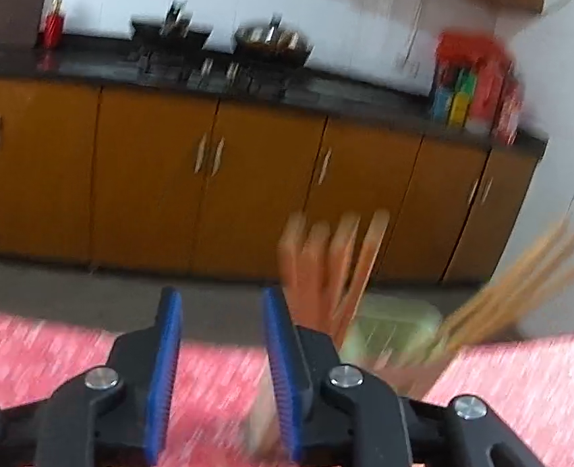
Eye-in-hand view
In terms of depth, which comes first from the camera: pixel (438, 426) or pixel (119, 47)?
pixel (438, 426)

So how far is pixel (222, 418) from pixel (438, 426), in feet? Number only.
1.0

Please determine how far apart pixel (159, 216) and pixel (119, 47) are. Report lengths in feet. Number only.
2.5

Tell me the distance from the viewpoint to pixel (25, 8). Report lengths in feet. Number only.
4.1

Pixel (75, 299) and pixel (442, 97): distance, in feet? Number only.
5.9

